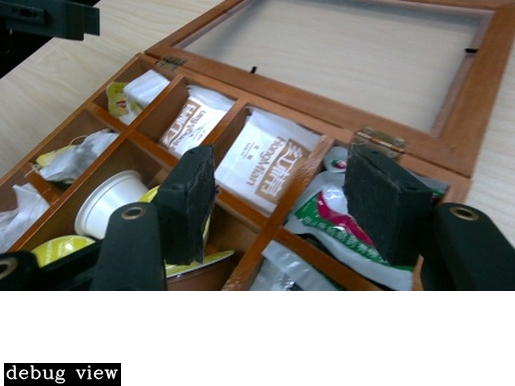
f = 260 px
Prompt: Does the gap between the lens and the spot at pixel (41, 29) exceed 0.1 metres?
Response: Yes.

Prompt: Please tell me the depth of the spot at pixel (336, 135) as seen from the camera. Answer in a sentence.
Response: I'd estimate 0.144 metres.

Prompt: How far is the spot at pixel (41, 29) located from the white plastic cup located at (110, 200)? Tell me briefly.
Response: roughly 0.120 metres

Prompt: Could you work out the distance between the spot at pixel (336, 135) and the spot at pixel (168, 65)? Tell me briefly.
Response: Roughly 0.151 metres in a straight line.

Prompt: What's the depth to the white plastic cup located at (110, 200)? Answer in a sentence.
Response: The depth is 0.165 metres.

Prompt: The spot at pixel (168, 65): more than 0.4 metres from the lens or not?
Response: No.

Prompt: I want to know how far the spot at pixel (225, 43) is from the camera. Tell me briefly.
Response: About 0.297 metres.

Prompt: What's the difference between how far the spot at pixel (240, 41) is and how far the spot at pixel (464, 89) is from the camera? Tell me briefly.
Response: About 0.136 metres further away.

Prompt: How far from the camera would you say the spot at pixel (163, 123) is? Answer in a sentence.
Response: Its depth is about 0.203 metres.

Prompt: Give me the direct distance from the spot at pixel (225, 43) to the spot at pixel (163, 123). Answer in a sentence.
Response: It comes to 0.141 metres.

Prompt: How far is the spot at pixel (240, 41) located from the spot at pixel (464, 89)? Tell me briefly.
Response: About 0.214 metres, straight-line.

